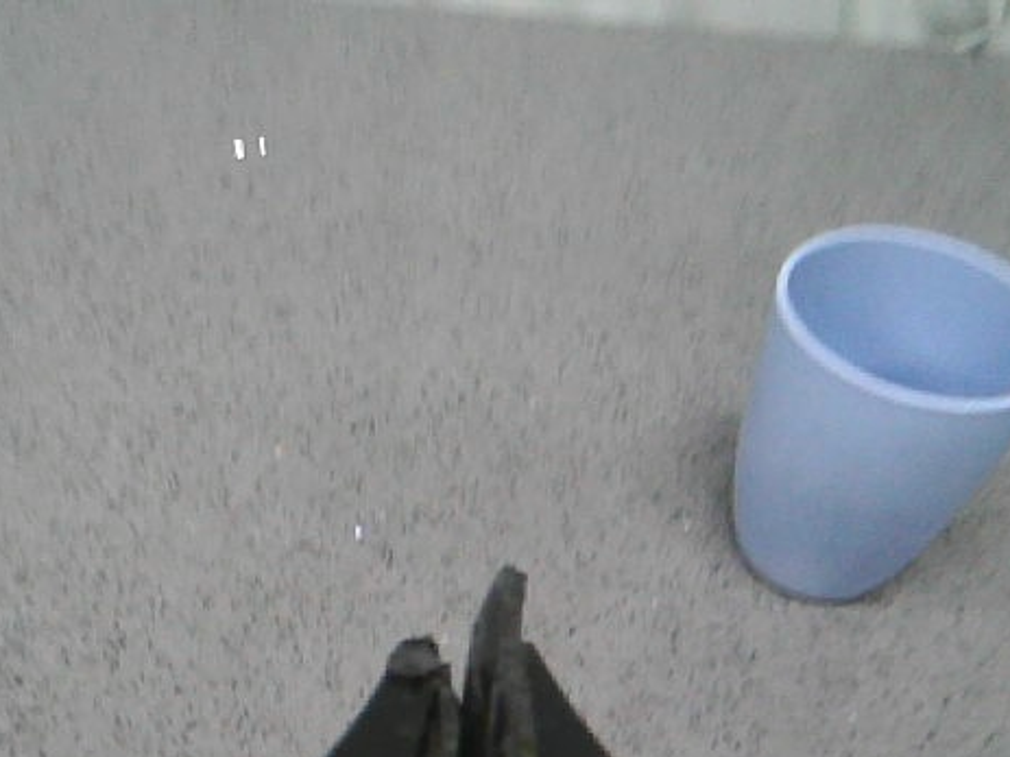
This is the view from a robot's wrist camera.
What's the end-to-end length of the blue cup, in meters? 0.118 m.
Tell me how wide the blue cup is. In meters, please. 0.071 m.
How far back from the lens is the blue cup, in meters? 0.342 m.
